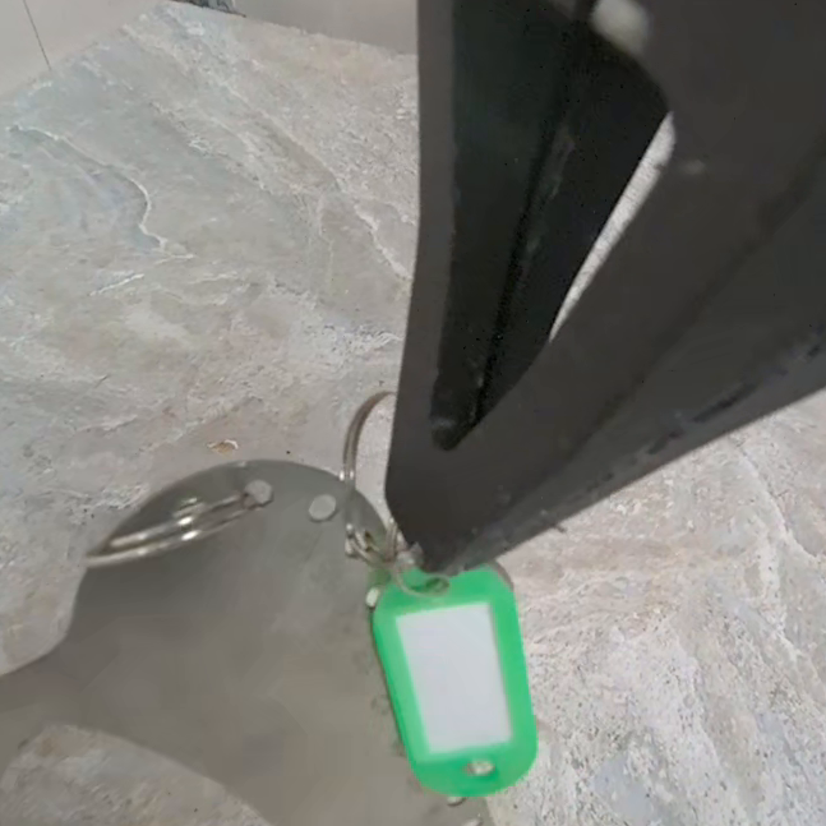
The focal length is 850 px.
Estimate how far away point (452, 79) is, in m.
0.089
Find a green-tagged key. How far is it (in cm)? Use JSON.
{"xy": [447, 621], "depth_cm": 11.2}
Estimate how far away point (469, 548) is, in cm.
9.8
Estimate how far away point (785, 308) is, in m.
0.060
